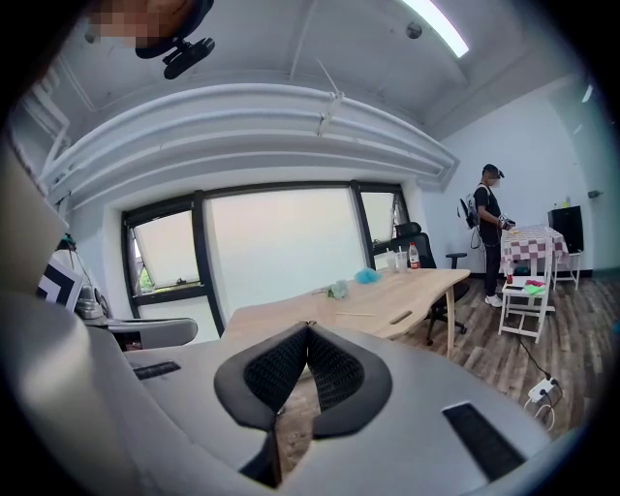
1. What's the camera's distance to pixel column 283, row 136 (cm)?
~102.3 cm
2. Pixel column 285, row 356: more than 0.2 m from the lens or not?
no
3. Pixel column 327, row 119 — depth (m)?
~0.868 m
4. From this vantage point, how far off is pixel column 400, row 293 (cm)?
~67.2 cm
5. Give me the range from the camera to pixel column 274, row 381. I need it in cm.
~6.8 cm
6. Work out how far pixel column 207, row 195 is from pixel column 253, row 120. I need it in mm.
~773 mm
